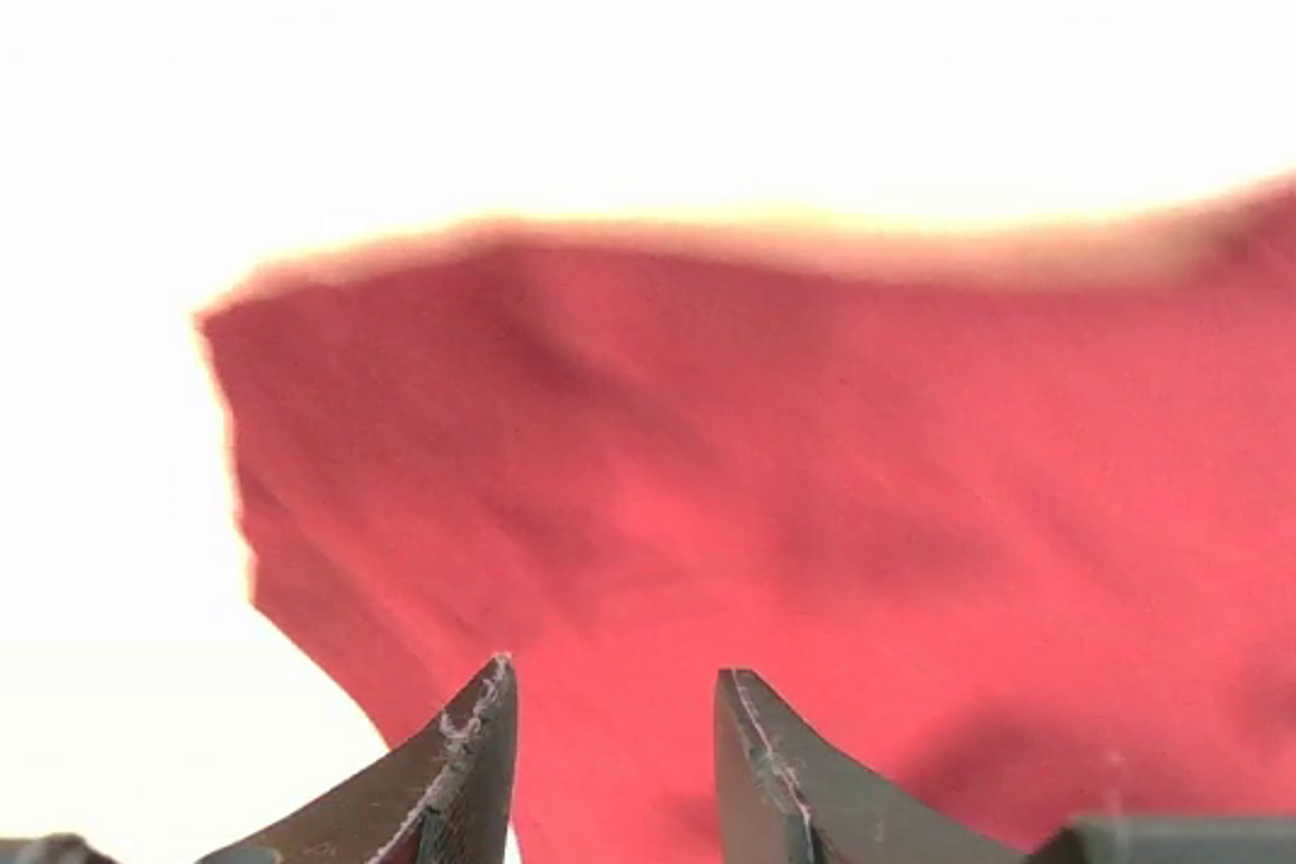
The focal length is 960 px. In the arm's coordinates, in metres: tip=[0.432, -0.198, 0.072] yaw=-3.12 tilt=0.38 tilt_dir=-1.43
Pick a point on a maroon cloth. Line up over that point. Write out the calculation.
Maroon cloth: at (1069, 552)
Spot straight below the gripper: (635, 538)
Gap right in the image: about 0.090 m
Gap up in the image: about -0.004 m
Image right, in the arm's axes = (cos(yaw), sin(yaw)) = (cos(-3.12), sin(-3.12)) = (-1.000, -0.022)
Image up, in the arm's axes = (-sin(yaw), cos(yaw)) = (0.022, -1.000)
Move = gap right * image right + gap up * image up = 0.090 * (-1.000, -0.022) + (-0.004) * (0.022, -1.000) = (-0.090, 0.002) m
New position = tip + move = (0.432, -0.198) + (-0.090, 0.002) = (0.342, -0.196) m
Length of the move = sqrt((-0.090)^2 + 0.002^2) = 0.090 m
Already lined up (within 0.02 m)? 0.090 >= 0.02, so no
